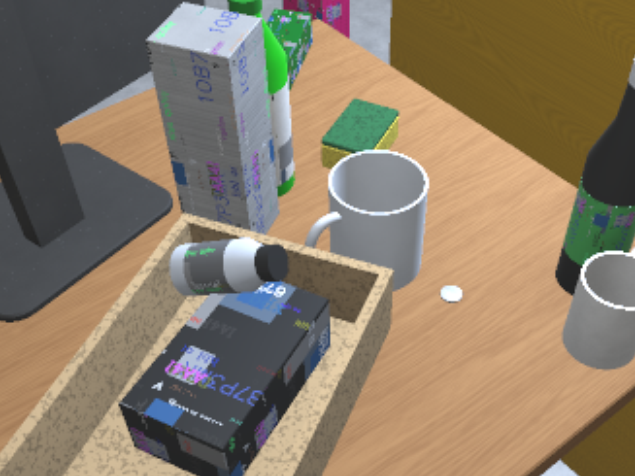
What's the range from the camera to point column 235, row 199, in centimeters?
78.1 centimeters
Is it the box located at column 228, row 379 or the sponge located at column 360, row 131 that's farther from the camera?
The sponge
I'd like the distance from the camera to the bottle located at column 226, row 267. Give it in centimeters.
67.1 centimeters
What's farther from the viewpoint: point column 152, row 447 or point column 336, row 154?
Point column 336, row 154
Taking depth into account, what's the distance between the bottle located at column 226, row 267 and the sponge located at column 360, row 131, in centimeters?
29.8 centimeters
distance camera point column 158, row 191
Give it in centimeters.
88.3 centimeters
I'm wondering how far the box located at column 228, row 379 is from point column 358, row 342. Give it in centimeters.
10.5 centimeters
